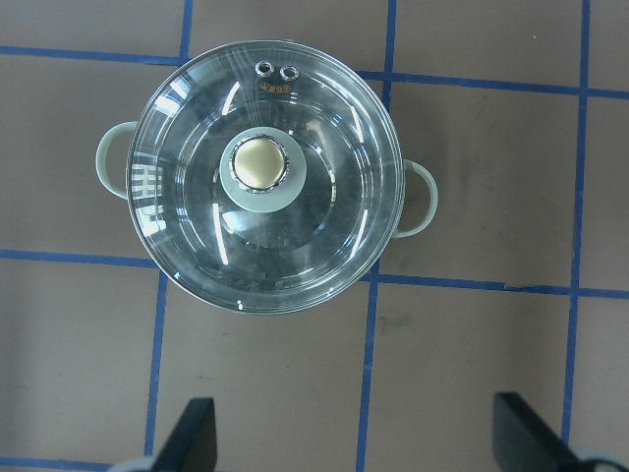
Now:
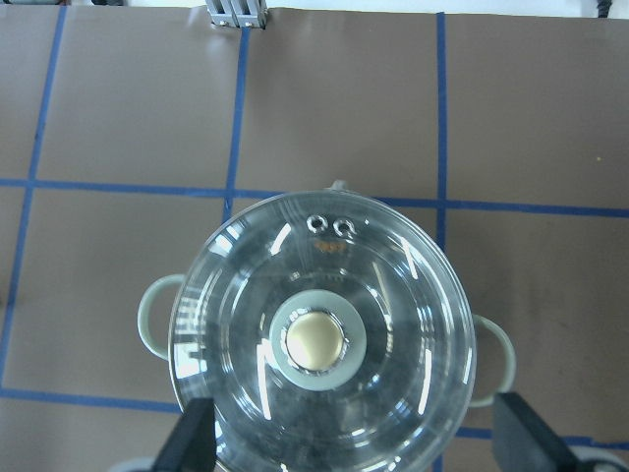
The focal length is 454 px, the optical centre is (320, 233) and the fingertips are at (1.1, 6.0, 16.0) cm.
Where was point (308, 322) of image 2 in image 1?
[253, 145]
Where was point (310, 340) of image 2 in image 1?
[255, 161]
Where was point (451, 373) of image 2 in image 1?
[382, 203]
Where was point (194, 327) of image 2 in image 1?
[149, 163]
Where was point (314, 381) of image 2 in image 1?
[260, 201]
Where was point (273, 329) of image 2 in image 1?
[223, 161]
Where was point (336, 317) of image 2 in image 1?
[279, 144]
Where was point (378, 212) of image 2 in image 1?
[323, 63]
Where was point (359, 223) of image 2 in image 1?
[304, 72]
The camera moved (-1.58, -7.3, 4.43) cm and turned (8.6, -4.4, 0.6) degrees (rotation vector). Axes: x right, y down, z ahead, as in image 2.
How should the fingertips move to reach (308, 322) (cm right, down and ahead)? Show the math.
Same point in image 1: (253, 145)
Lens distortion: small
Corrected for the turn = (253, 145) rotated by (-8.6, 4.4, -0.6) degrees = (289, 215)
Shift in y = 215 - 322 = -107 px
Pixels from centre = 215 - 233 = -18 px
Depth = (focal length * move down - pixels from centre * move ahead) / shift = (454 * (-7.3) - (-18) * 4.43) / (-107) = (-3314.2 - (-79.74)) / (-107) = -3234.46 / (-107) = 30.2 cm
Right of the camera = (x - centre x) * depth / focal length = (308 - 320) * 30.2 / 454 = -0.8 cm
Down from the camera = (y - centre y) * depth / focal length = (322 - 233) * 30.2 / 454 = 5.9 cm
Offset = (right, down, depth) - fingertips = (-0.8, 5.9, 30.2) - (1.1, 6.0, 16.0) = (-1.9, -0.1, 14.2) cm
Between the fingers? no
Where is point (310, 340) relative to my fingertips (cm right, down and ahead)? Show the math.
Same point in image 1: (255, 161)
Lens distortion: small
Corrected for the turn = (255, 161) rotated by (-8.6, 4.4, -0.6) degrees = (291, 231)
Shift in y = 231 - 340 = -109 px
Pixels from centre = 231 - 233 = -2 px
Depth = (focal length * move down - pixels from centre * move ahead) / shift = (454 * (-7.3) - (-2) * 4.43) / (-109) = (-3314.2 - (-8.86)) / (-109) = -3305.34 / (-109) = 30.3 cm
Right of the camera = (x - centre x) * depth / focal length = (310 - 320) * 30.3 / 454 = -0.7 cm
Down from the camera = (y - centre y) * depth / focal length = (340 - 233) * 30.3 / 454 = 7.1 cm
Offset = (right, down, depth) - fingertips = (-0.7, 7.1, 30.3) - (1.1, 6.0, 16.0) = (-1.8, 1.1, 14.3) cm
Between the fingers? no
